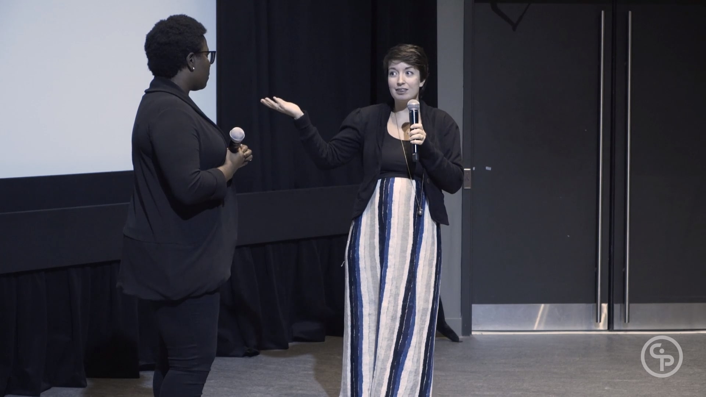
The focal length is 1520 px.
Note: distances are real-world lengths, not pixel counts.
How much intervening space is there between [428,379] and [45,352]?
1.92 meters

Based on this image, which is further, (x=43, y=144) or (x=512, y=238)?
(x=512, y=238)

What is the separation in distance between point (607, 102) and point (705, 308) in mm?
1360

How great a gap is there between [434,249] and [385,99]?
3459mm

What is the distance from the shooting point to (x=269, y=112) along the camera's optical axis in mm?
8109

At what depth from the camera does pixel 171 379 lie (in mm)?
4270

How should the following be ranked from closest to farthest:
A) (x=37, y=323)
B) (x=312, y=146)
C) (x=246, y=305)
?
(x=312, y=146) → (x=37, y=323) → (x=246, y=305)

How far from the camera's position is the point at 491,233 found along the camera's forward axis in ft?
29.1

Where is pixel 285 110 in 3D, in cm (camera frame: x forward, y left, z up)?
(507, 22, 29)

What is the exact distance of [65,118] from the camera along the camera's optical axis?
6859 millimetres

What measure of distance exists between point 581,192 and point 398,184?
3748mm

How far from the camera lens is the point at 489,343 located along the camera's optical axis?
27.3 feet

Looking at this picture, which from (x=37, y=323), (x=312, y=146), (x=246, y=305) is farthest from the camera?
(x=246, y=305)

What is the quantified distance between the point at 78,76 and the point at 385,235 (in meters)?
2.25

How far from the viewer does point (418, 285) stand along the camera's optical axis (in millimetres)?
5297

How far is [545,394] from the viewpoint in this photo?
6.54 metres

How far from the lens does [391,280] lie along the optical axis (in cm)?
525

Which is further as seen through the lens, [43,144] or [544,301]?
[544,301]

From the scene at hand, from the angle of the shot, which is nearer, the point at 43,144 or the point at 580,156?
the point at 43,144

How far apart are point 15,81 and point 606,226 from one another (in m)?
3.79

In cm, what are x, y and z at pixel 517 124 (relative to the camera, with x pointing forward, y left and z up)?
(874, -94, 42)

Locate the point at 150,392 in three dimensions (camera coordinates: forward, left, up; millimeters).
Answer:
(6598, 875, -840)

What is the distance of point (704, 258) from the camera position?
9016mm
